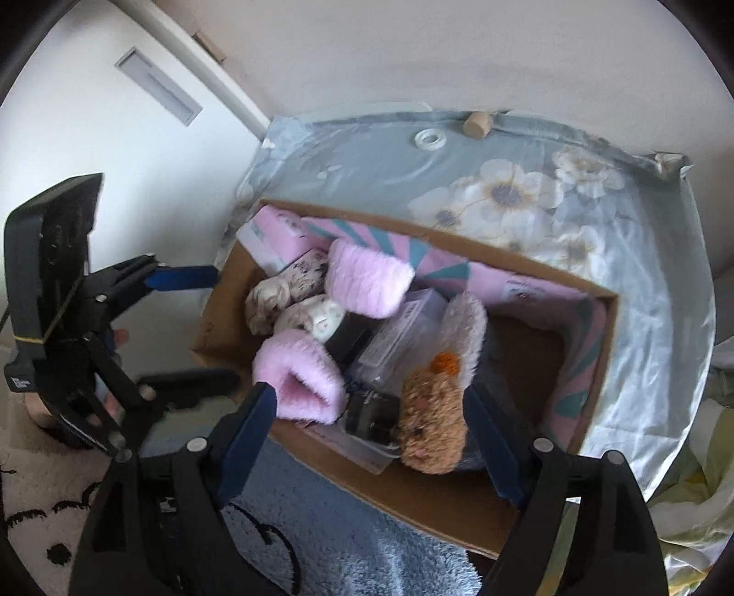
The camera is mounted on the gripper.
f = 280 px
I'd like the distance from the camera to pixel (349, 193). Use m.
0.36 meters

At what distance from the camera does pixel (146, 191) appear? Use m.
0.32 meters

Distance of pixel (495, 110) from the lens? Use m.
0.29 meters

